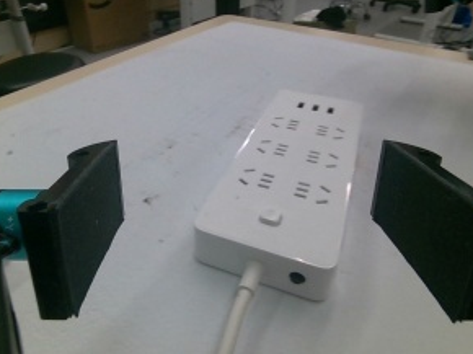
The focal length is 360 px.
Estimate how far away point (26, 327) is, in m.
0.192
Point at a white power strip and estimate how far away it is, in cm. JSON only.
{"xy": [273, 212], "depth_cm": 21.8}
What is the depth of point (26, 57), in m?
1.207
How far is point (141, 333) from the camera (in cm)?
19.0
